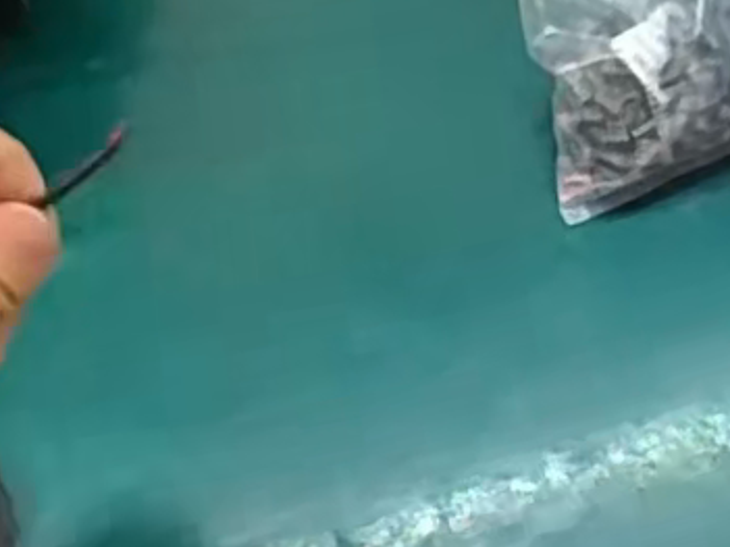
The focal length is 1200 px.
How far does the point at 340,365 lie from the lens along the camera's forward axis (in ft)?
1.379

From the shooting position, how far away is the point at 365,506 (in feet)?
1.283

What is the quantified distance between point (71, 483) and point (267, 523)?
64 millimetres

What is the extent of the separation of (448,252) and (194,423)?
0.110 m

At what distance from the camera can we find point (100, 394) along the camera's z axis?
42.0 cm

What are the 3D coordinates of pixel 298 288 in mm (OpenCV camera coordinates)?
(-24, 5, 445)

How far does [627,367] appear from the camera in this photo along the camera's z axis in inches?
16.28

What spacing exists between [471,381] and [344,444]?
49 mm

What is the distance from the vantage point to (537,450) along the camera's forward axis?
0.398m

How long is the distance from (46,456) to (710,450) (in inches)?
8.55

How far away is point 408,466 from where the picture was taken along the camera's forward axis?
39.8 centimetres

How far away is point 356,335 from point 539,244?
0.077 meters

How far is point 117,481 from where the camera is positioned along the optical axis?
0.400 m

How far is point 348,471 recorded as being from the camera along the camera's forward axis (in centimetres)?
39.8

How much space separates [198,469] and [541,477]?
0.368 ft

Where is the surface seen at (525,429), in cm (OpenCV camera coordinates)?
(5.4, 5.3, 40.3)

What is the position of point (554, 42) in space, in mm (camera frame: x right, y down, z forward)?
(71, -87, 447)

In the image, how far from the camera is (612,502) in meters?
0.384
